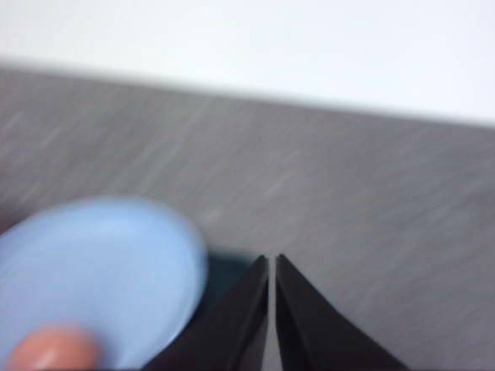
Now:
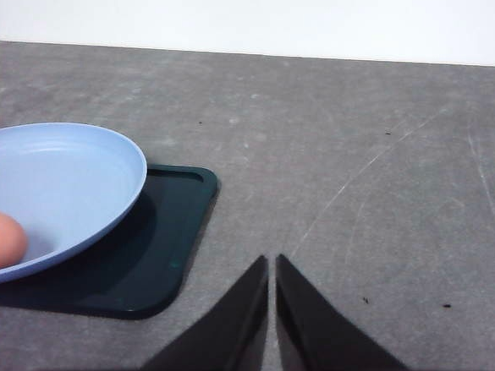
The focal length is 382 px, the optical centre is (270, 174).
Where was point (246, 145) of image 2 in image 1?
[285, 224]
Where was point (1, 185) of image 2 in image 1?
[66, 267]
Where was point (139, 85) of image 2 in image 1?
[180, 138]
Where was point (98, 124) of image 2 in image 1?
[146, 188]
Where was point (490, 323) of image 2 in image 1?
out of view
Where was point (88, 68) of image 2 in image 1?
[130, 111]
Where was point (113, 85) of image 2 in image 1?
[156, 137]
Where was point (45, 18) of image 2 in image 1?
[87, 50]
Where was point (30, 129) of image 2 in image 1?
[90, 206]
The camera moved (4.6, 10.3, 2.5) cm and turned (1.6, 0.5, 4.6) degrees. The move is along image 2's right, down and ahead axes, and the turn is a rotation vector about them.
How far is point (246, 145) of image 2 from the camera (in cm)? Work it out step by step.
Same point in image 1: (285, 224)
Lens distortion: small
Without the rotation = (285, 224) rotated by (-1.6, -0.5, -4.6) degrees = (286, 234)
Disparity in y = 234 - 145 = 89 px
Pixels from centre = 234 - 174 = 60 px
Depth = (focal length × move down - pixels from centre × move ahead) / disparity = (382 × 10.3 - 60 × 2.5) / 89 = (3934.6 - 150) / 89 = 3784.6 / 89 = 42.5 cm
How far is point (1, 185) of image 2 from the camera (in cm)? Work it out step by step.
Same point in image 1: (66, 267)
Lens distortion: small
Without the rotation = (66, 267) rotated by (-1.6, -0.5, -4.6) degrees = (69, 295)
Disparity in y = 295 - 185 = 110 px
Pixels from centre = 295 - 174 = 121 px
Depth = (focal length × move down - pixels from centre × move ahead) / disparity = (382 × 10.3 - 121 × 2.5) / 110 = (3934.6 - 302.5) / 110 = 3632.1 / 110 = 33.0 cm
